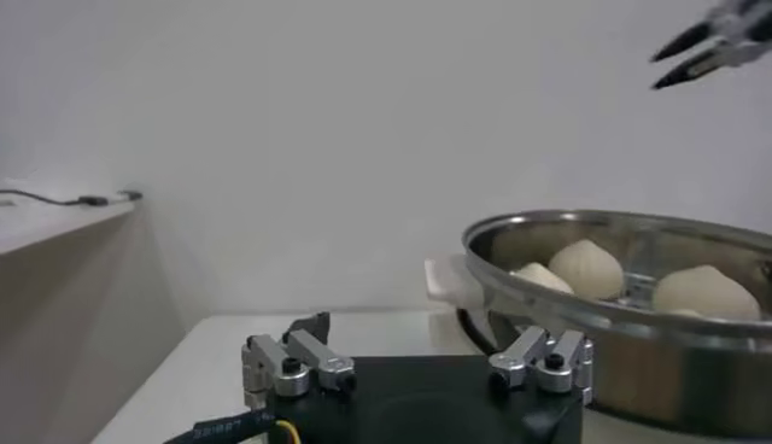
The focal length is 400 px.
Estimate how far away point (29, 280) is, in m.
0.676
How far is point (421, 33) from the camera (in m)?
0.604
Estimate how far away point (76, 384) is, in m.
0.725
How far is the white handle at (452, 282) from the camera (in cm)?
32.7
